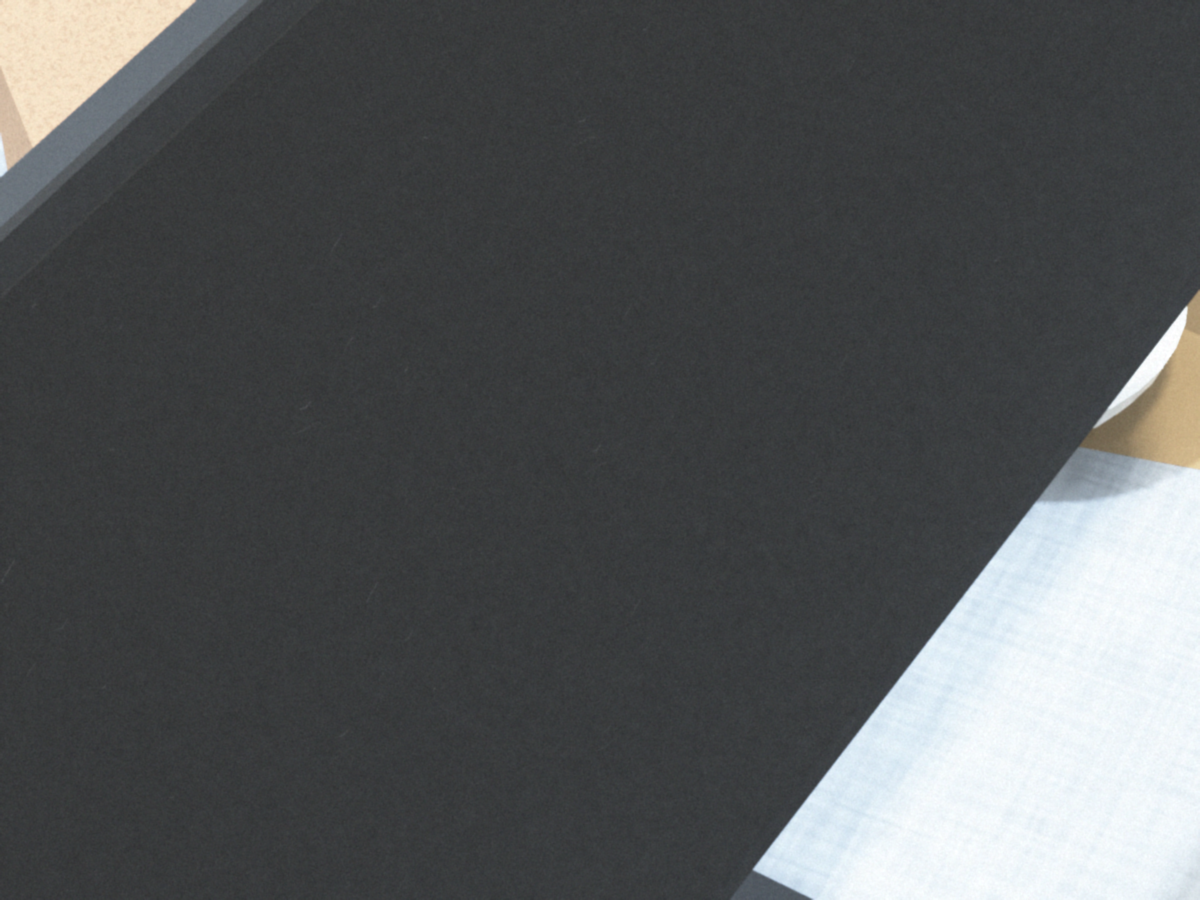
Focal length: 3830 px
From where the picture was taken, the surface at (742, 718) is about 80.0 centimeters away.
The surface at (321, 4) lies at a distance from the surface at (869, 687) of about 35.7 centimeters.
Comparing how far the surface at (321, 4) and the surface at (954, 477) are from the camera, the farther is the surface at (954, 477).
